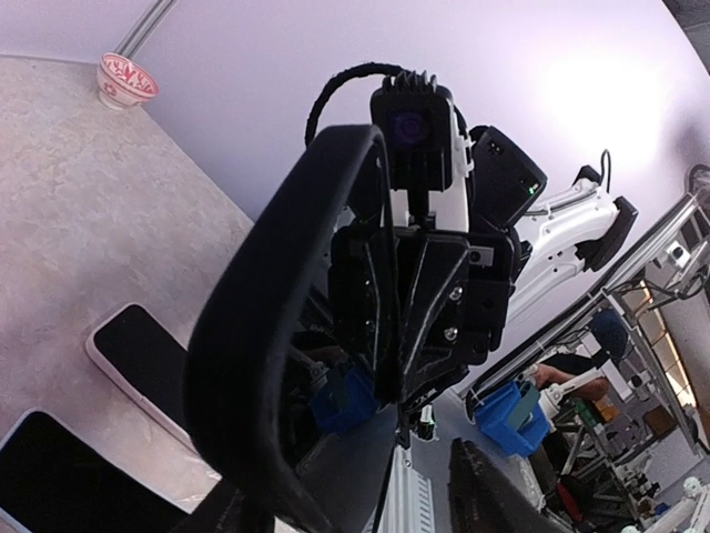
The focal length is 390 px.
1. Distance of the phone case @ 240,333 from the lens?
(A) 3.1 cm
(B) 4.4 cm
B
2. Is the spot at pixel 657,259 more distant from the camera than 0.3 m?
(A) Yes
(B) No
A
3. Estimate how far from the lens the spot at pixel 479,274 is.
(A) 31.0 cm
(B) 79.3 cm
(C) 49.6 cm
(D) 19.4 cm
D
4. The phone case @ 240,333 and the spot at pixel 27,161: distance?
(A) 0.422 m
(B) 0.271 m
A
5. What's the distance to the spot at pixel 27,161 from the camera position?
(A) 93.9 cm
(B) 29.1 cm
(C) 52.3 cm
B
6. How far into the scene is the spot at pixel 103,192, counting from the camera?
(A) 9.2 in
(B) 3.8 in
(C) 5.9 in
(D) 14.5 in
D
